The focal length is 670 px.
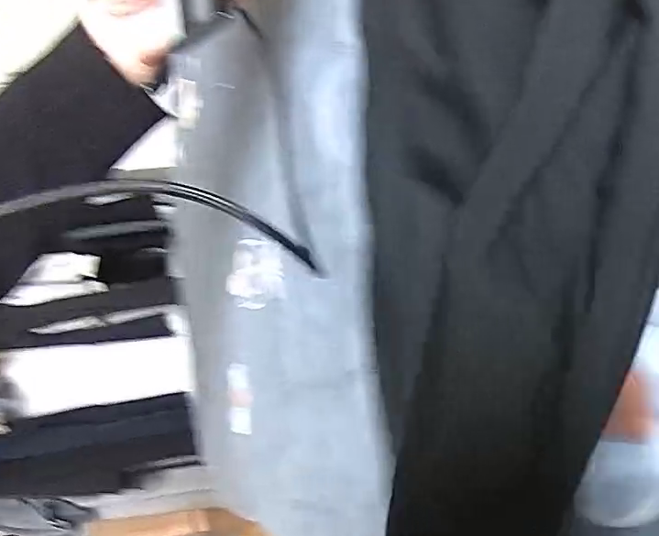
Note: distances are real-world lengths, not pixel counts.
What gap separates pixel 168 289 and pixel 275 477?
204.0cm

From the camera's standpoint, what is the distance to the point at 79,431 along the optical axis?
2.189 metres

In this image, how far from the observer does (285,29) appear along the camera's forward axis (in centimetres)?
44.4

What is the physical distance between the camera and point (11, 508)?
2161 mm

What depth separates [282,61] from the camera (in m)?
0.457

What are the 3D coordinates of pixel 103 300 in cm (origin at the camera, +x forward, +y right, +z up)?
(236.7, -81.2, -9.2)

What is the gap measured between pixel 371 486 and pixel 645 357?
214 mm

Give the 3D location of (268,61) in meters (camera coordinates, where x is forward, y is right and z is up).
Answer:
(0.487, -0.046, 0.152)

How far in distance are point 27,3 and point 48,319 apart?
3.900ft

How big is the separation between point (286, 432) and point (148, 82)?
0.263 meters

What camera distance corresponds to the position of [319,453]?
414mm

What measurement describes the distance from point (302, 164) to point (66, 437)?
2044 millimetres

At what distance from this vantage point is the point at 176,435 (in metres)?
2.287

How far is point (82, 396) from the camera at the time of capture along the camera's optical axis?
2481mm

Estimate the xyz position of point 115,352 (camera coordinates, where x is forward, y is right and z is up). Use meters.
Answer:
(2.569, -0.835, -0.304)

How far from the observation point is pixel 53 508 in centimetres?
219.9

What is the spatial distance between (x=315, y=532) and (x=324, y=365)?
13.3cm

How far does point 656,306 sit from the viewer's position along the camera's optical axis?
0.141 m
